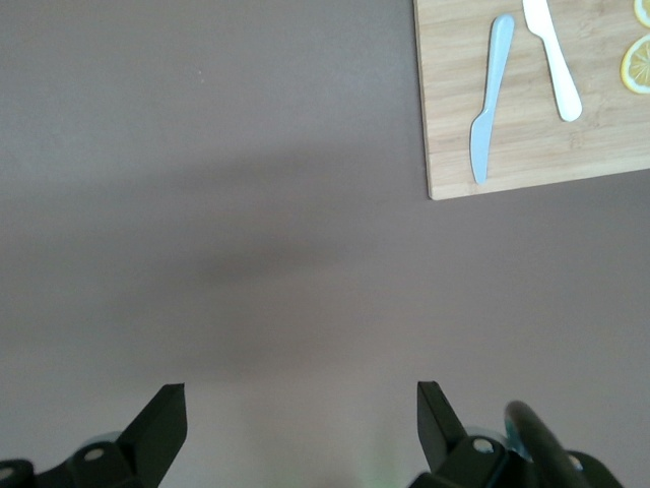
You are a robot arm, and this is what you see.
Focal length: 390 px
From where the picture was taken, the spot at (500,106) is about 429 mm away.
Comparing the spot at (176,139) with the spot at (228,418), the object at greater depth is the spot at (228,418).
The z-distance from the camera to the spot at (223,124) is 446 mm.
